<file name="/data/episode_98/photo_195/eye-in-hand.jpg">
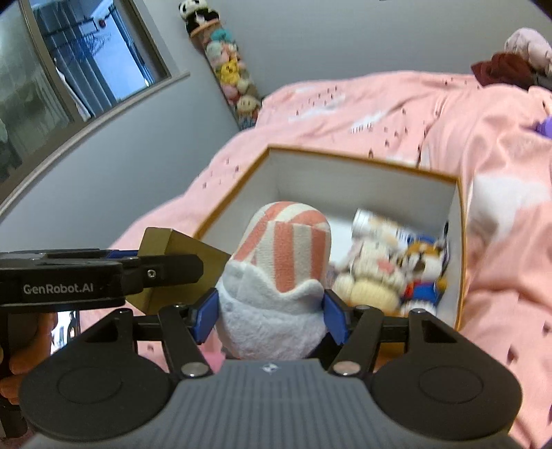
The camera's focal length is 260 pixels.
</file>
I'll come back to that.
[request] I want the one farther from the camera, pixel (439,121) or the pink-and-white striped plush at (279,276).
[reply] pixel (439,121)
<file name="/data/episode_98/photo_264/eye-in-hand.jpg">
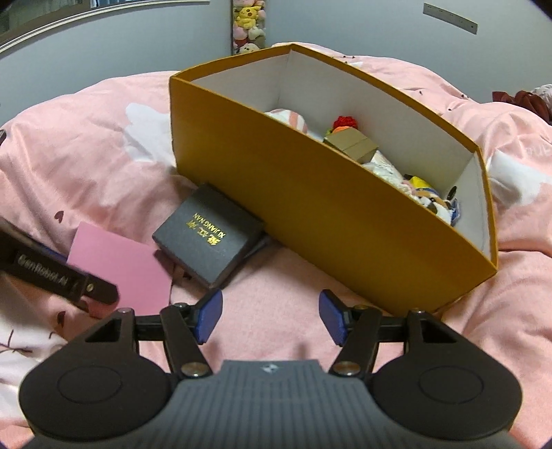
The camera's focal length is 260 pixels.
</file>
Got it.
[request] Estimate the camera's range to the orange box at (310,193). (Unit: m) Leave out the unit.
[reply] 0.18
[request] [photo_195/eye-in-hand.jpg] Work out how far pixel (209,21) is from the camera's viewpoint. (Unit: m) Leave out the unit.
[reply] 1.46
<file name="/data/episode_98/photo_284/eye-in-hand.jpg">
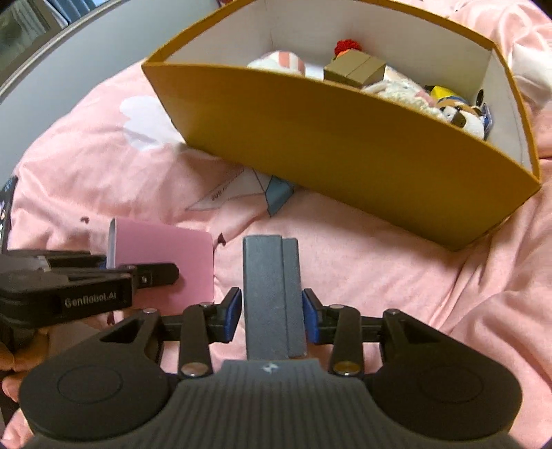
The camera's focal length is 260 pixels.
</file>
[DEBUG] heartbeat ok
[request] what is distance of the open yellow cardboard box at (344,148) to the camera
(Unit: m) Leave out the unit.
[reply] 0.16
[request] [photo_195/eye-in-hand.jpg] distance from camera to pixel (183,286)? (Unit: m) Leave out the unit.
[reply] 0.16
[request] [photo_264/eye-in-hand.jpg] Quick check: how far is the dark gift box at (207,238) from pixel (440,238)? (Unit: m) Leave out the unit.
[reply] 0.19
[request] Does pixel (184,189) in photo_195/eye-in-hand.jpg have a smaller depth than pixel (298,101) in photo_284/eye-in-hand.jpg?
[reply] no
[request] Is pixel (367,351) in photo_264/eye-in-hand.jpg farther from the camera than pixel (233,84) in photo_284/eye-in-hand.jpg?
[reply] no
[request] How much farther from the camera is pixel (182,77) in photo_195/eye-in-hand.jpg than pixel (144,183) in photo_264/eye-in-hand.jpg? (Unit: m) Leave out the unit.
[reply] 1.33
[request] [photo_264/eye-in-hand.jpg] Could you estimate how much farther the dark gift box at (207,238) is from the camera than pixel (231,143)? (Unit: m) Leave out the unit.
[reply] 0.03
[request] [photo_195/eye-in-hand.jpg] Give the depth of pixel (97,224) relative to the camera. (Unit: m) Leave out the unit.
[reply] 1.15
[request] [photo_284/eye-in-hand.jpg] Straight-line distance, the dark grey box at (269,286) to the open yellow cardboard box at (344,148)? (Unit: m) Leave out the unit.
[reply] 0.10
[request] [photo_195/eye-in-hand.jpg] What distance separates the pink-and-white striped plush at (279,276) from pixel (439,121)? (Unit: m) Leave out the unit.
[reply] 0.48
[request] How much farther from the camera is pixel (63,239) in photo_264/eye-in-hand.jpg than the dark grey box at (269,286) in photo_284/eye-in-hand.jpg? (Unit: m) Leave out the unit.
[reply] 0.04
